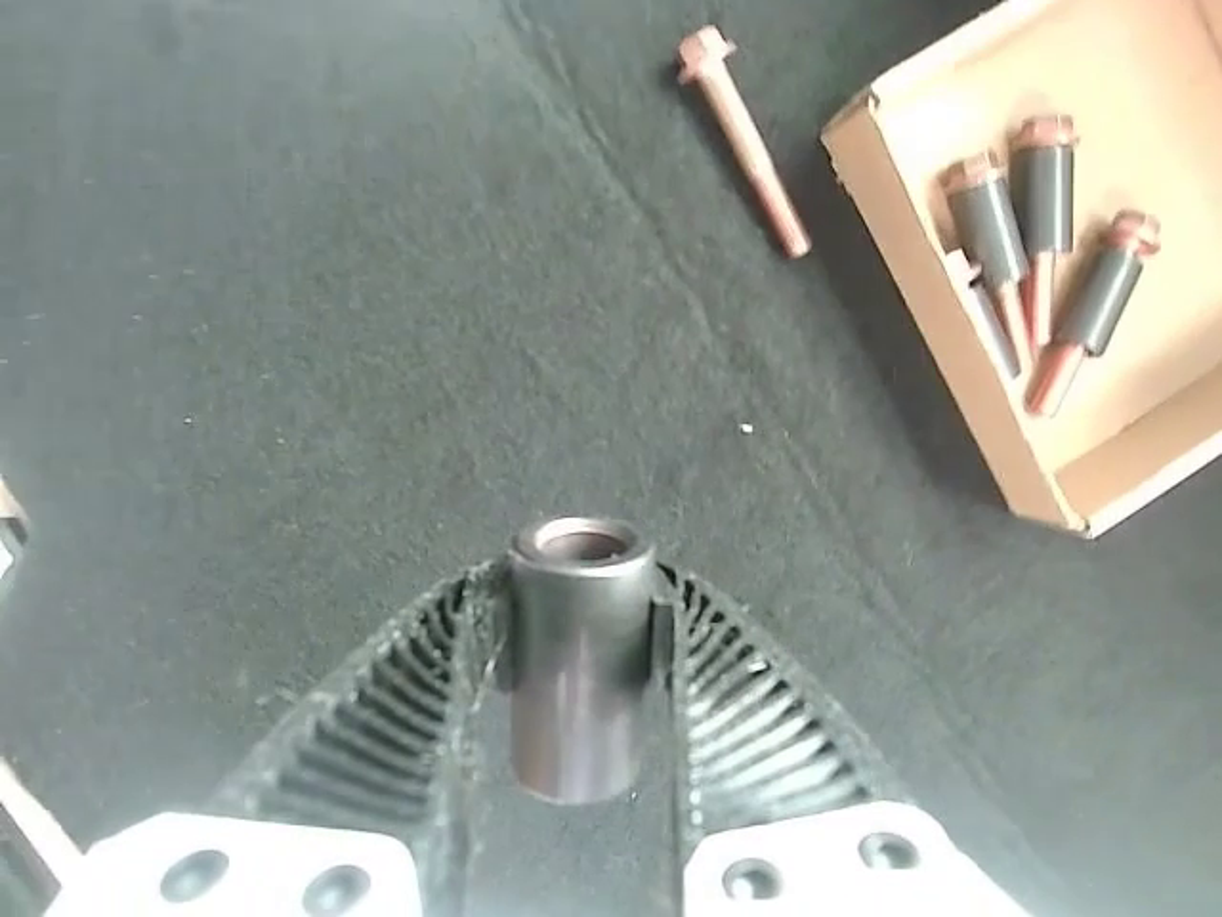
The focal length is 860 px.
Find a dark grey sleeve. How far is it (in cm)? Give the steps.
Position in the image: (577, 669)
Endpoints: (508, 659), (649, 662)
Size in pixels = sqrt((649 - 508)^2 + (662 - 659)^2) = 141 px
Actual size ≈ 2.0 cm
Depth = focal length * actual size / size in pixels = 860 * 2.0 / 141 = 12.2 cm
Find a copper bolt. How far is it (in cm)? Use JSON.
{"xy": [745, 136], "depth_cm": 28.3}
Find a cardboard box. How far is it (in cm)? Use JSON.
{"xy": [1163, 96], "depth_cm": 31.4}
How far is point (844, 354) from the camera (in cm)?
30.6
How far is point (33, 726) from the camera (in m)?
0.27
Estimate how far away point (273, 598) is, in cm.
27.9
